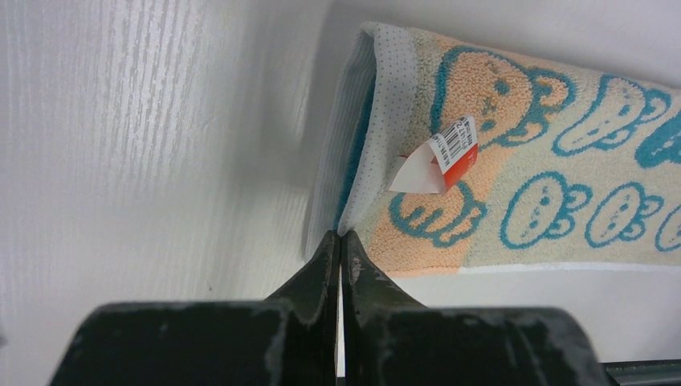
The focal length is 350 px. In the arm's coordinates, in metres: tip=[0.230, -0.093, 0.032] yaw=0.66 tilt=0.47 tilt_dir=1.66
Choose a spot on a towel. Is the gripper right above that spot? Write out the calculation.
Towel: pixel (566, 197)
Going straight down, the gripper lands at: (334, 221)
Gap right in the picture ≈ 0.140 m
Gap up in the picture ≈ -0.010 m (as if seen from straight overhead; perspective puts the point's pixel above the landing spot)
Picture right, in the arm's axes = (cos(yaw), sin(yaw)) = (cos(0.66), sin(0.66)) = (0.790, 0.613)
Picture up, in the arm's axes = (-sin(yaw), cos(yaw)) = (-0.613, 0.790)
Move = gap right × picture right + gap up × picture up = 0.140 × (0.790, 0.613) + (-0.010) × (-0.613, 0.790) = (0.117, 0.078) m
Target = tip + move = (0.230, -0.093) + (0.117, 0.078) = (0.347, -0.015) m
Distance to move = √(0.117² + 0.078²) = 0.141 m
Lined up (within 0.02 m)? 0.141 ≥ 0.02, so no
